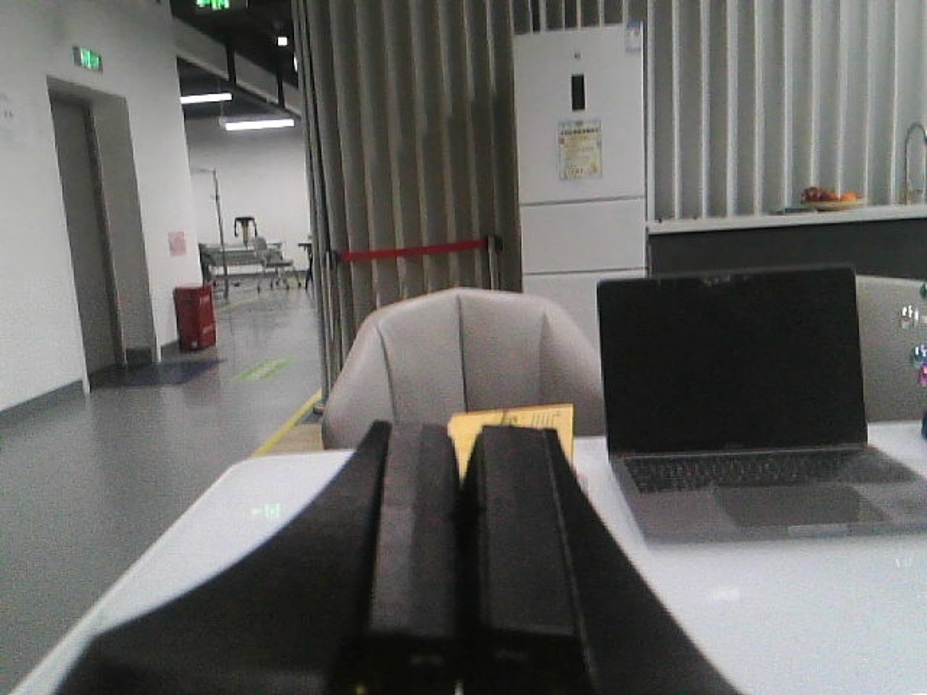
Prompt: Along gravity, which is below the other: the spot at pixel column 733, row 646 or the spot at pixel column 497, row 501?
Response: the spot at pixel column 733, row 646

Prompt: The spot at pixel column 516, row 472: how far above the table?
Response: roughly 0.267 meters

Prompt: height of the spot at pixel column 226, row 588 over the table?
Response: roughly 0.268 meters

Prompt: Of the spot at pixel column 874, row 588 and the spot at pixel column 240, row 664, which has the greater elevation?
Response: the spot at pixel column 240, row 664

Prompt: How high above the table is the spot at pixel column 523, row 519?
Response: roughly 0.265 meters

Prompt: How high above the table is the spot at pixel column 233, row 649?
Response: roughly 0.266 meters

